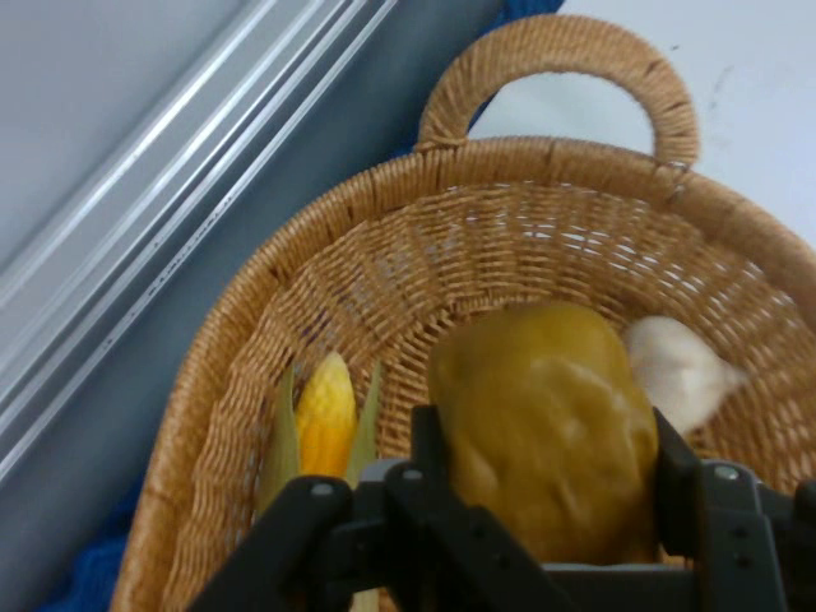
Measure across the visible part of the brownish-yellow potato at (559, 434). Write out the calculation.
True size ≈ 4.2 cm
Edges: (446, 441), (656, 429)
Size in pixels = sqrt((656 - 446)^2 + (441 - 429)^2) = 210 px
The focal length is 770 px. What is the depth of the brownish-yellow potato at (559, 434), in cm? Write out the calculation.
Distance = focal length * true size / size in pixels = 770 * 4.2 / 210 = 15.4 cm
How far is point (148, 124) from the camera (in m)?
0.431
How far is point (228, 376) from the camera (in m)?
0.319
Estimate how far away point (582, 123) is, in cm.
40.2
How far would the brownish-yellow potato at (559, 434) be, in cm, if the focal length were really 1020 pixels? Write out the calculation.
Distance = focal length * true size / size in pixels = 1020 * 4.2 / 210 = 20.4 cm
